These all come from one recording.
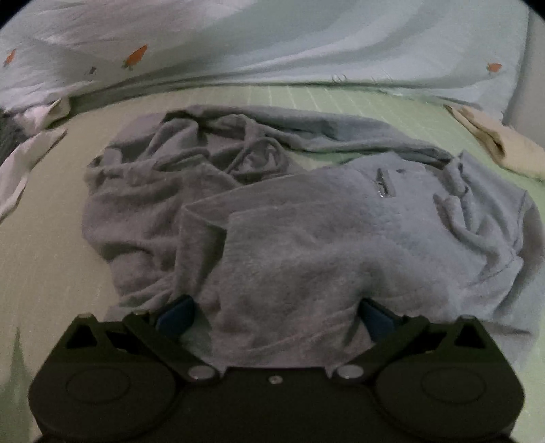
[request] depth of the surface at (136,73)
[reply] Approx. 39.3 cm
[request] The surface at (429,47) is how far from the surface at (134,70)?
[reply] Approx. 65.7 cm
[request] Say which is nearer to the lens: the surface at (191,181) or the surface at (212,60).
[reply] The surface at (191,181)
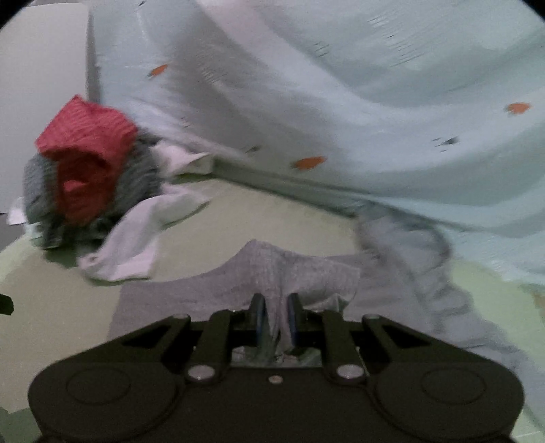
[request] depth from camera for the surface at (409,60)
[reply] Approx. 32.4 cm
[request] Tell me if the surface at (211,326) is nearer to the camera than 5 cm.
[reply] No
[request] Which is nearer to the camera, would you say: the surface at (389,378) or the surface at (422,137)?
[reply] The surface at (389,378)
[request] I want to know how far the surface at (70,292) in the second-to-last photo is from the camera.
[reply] Approx. 15.2 cm
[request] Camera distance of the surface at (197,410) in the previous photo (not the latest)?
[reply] Approx. 4.1 cm
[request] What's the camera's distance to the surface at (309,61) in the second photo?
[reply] Approx. 39.1 cm
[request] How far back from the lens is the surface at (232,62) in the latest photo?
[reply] Approx. 42.4 cm
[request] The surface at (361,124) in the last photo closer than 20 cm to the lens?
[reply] No
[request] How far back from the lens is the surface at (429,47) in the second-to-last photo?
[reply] Approx. 38.2 cm
